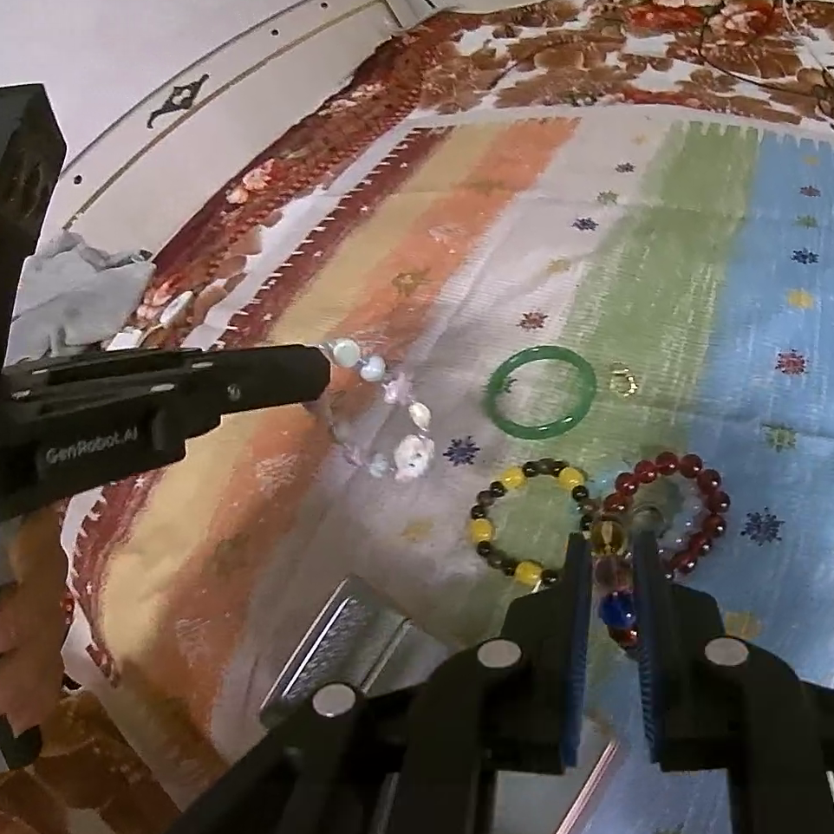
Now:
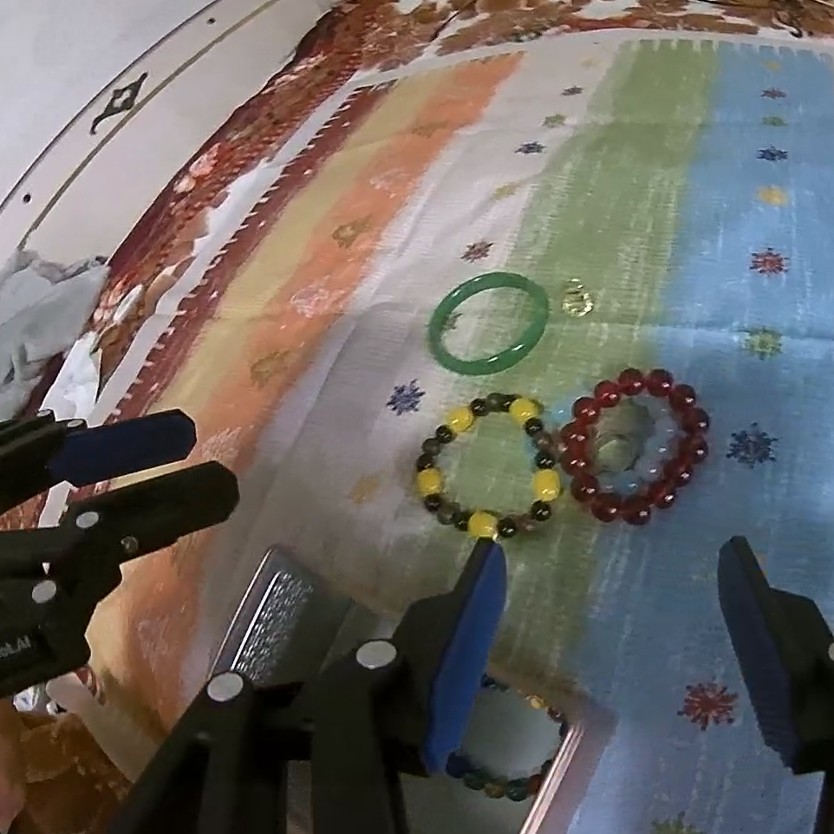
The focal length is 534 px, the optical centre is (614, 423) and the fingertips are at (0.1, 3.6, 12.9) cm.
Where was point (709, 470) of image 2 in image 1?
[726, 544]
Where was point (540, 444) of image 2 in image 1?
[585, 509]
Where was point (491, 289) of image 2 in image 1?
[544, 360]
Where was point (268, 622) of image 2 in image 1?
[332, 638]
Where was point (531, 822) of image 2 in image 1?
[562, 830]
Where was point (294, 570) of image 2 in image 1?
[363, 596]
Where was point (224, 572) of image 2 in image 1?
[275, 588]
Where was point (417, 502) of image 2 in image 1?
[469, 546]
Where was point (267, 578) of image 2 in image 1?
[339, 600]
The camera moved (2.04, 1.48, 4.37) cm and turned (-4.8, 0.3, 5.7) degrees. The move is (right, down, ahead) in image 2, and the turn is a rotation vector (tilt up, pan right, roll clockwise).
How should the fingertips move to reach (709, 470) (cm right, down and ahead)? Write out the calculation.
Match in image 1: (726, 544)
Lens distortion: too large to triangulate
Estimated depth ~ 24.2 cm
Right of the camera = (x - centre x) * depth / focal length = (709 - 614) * 24.2 / 534 = 4.3 cm
Down from the camera = (y - centre y) * depth / focal length = (470 - 423) * 24.2 / 534 = 2.1 cm
Offset = (right, down, depth) - fingertips = (4.3, 2.1, 24.2) - (0.1, 3.6, 12.9) = (4.2, -1.5, 11.3) cm
Between the fingers? no
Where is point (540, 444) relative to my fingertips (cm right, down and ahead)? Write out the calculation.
Match in image 1: (585, 509)
Lens distortion: small
Without the rotation = (585, 509) rotated by (4.8, -0.3, -5.7) degrees = (589, 466)
Shift in x = 589 - 540 = 49 px
Pixels from centre = 589 - 614 = -25 px
Depth = (focal length * move right - pixels from centre * move ahead) / shift = (534 * 2.04 - (-25) * 4.37) / 49 = (1089.36 - (-109.25)) / 49 = 1198.61 / 49 = 24.5 cm
Right of the camera = (x - centre x) * depth / focal length = (540 - 614) * 24.5 / 534 = -3.4 cm
Down from the camera = (y - centre y) * depth / focal length = (444 - 423) * 24.5 / 534 = 1.0 cm
Offset = (right, down, depth) - fingertips = (-3.4, 1.0, 24.5) - (0.1, 3.6, 12.9) = (-3.5, -2.6, 11.6) cm
Between the fingers? no
